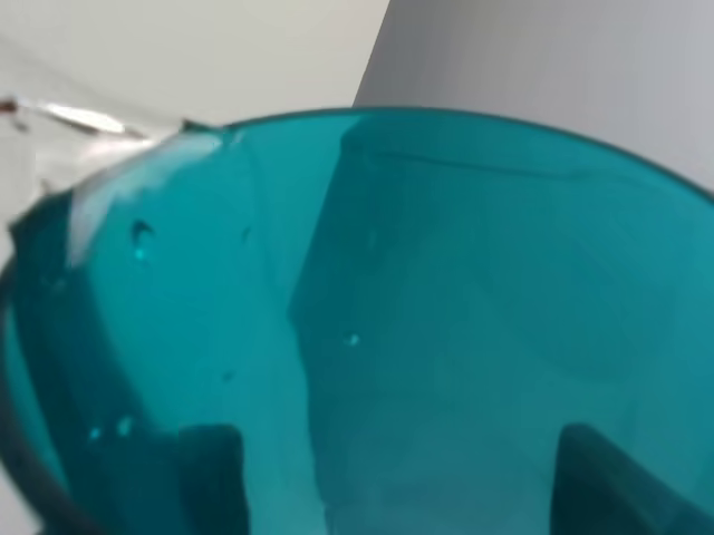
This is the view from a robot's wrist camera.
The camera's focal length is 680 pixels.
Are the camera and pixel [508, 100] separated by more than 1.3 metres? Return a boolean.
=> False
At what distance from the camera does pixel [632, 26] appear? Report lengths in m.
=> Looks like 0.517 metres.
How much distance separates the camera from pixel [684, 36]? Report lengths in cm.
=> Around 49.8 centimetres.
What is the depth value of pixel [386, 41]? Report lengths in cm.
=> Its depth is about 60.7 centimetres.
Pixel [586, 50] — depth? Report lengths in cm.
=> It's roughly 53.1 centimetres from the lens.
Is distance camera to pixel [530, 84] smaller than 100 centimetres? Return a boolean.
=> True
